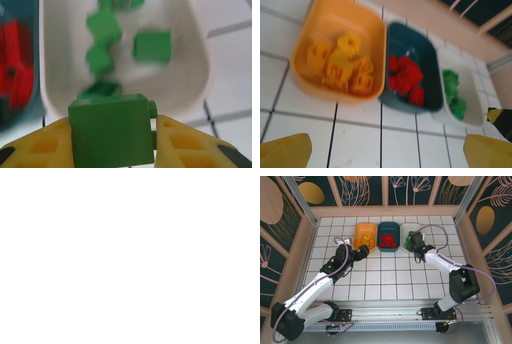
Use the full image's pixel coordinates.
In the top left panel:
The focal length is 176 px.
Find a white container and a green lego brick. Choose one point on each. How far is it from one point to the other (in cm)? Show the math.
White container: pixel (63, 4), depth ≈ 25.5 cm
Green lego brick: pixel (112, 133), depth ≈ 7.8 cm
Offset across the image ≈ 13.6 cm
Depth offset = 25.5 - 7.8 = 17.7 cm
Total distance = sqrt(offset across the image^2 + depth offset^2) = sqrt(13.6^2 + 17.7^2) = 22.3 cm
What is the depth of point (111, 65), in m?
0.21
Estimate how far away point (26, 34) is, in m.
0.26
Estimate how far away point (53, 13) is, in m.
0.22
